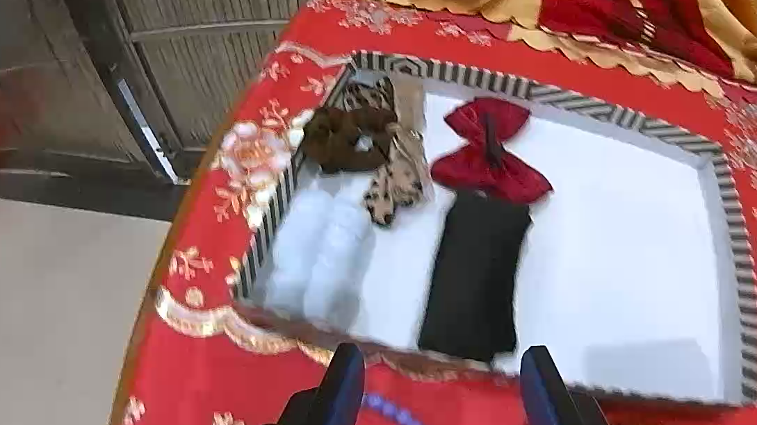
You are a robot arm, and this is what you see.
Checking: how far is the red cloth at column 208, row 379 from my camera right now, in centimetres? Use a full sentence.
The red cloth at column 208, row 379 appears at a camera distance of 22.5 centimetres.
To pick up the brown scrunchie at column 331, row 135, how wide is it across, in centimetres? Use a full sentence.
Measured across, the brown scrunchie at column 331, row 135 comes to 4.3 centimetres.
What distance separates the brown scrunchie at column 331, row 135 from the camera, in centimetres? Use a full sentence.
Measured from the camera, the brown scrunchie at column 331, row 135 is 27.3 centimetres away.
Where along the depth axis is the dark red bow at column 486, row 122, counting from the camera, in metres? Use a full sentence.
Seen from the camera, the dark red bow at column 486, row 122 lies at a depth of 0.310 metres.
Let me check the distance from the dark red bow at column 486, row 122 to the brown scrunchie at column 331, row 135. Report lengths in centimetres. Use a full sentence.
The straight-line distance between the dark red bow at column 486, row 122 and the brown scrunchie at column 331, row 135 is 11.5 centimetres.
